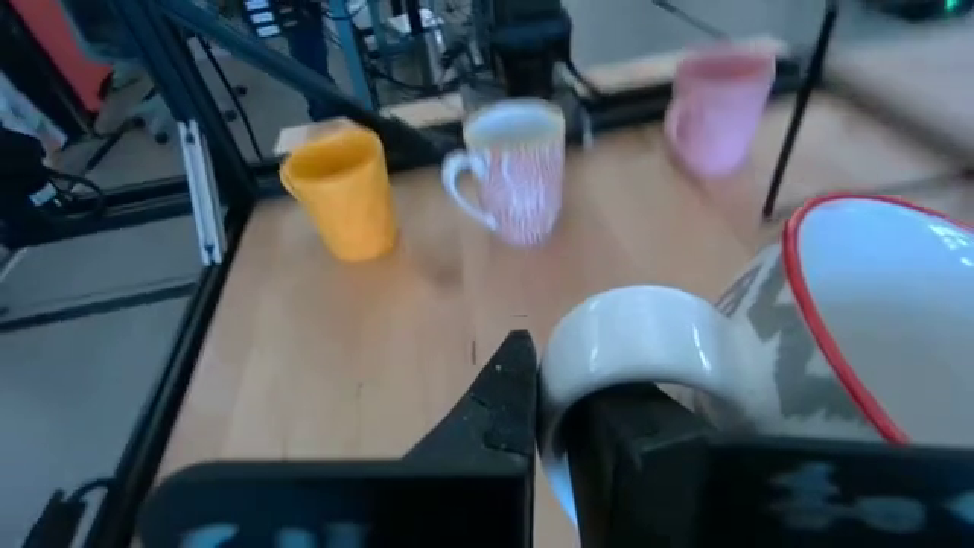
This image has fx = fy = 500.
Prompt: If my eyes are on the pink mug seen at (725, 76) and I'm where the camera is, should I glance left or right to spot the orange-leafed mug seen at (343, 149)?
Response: left

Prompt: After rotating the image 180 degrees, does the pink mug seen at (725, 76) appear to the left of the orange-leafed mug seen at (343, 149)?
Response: yes

